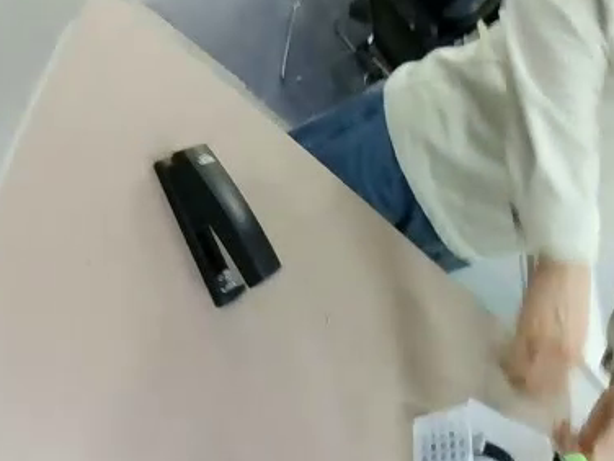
Prompt: Of the white basket seen at (446, 435) and the small black stapler seen at (214, 214), which is a longer way from the camera? Use a full sentence.
Response: For the white basket seen at (446, 435) versus the small black stapler seen at (214, 214), the deeper object is the white basket.

Prompt: How wide does the small black stapler seen at (214, 214) measure, in centimetres? Use a full sentence.
Response: A grasp on the small black stapler seen at (214, 214) requires a jaw opening of about 5.4 cm.

Prompt: How long is the small black stapler seen at (214, 214) in actual size, in centimetres? Use a full sentence.
Response: The longest measurement of the small black stapler seen at (214, 214) is around 11.1 cm.

